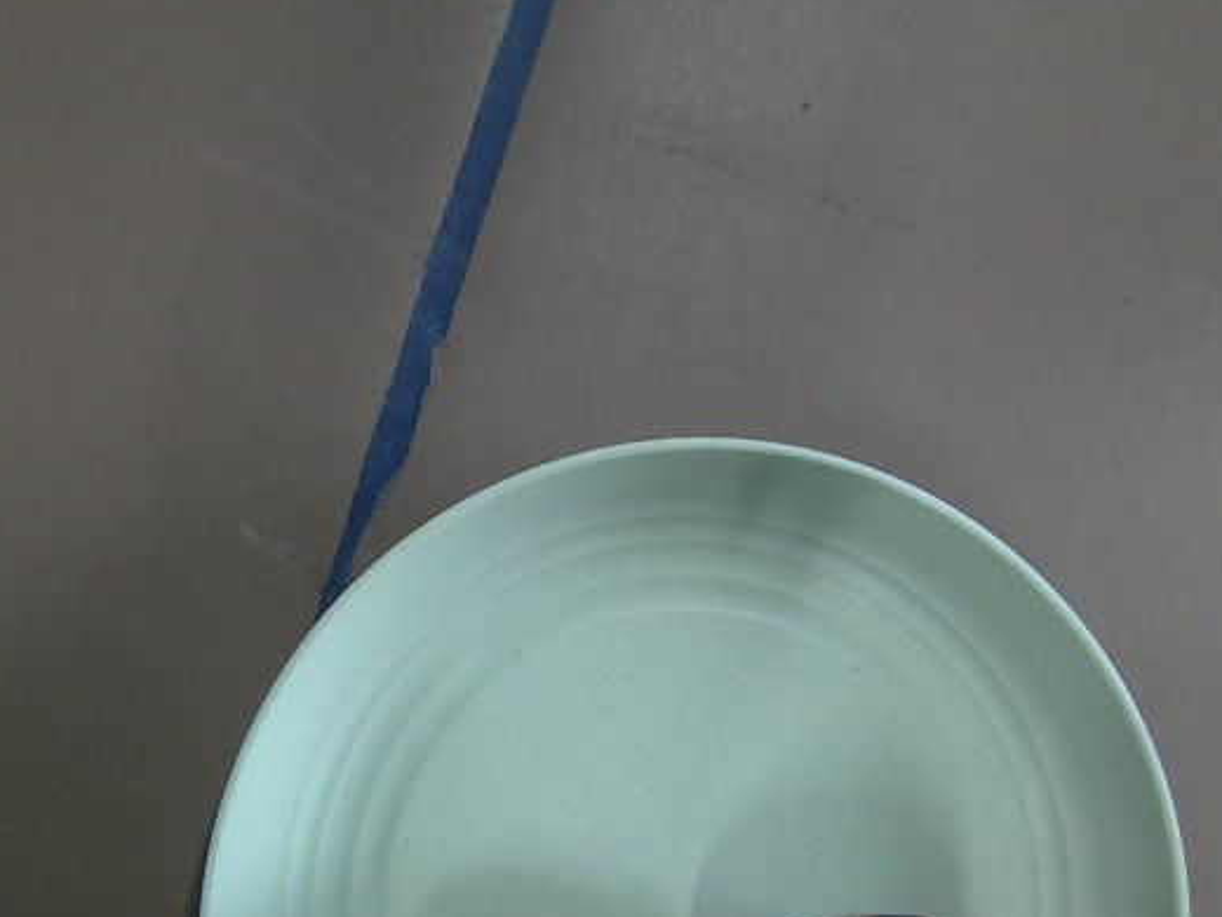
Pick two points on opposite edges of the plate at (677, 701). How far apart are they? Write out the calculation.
Physical size ≈ 21.8 cm
Edge pixels: (230, 780), (1161, 777)
Apparent size = √((1161 − 230)² + (780 − 777)²) = 931 px
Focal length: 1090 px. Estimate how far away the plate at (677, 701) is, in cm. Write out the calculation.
Distance = focal length × physical size / apparent size = 1090 × 21.8 / 931 = 25.5 cm
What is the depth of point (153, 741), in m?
0.27
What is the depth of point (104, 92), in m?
0.28
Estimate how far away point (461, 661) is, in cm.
26.6
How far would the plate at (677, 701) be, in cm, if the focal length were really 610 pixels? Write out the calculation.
Distance = focal length × physical size / apparent size = 610 × 21.8 / 931 = 14.3 cm
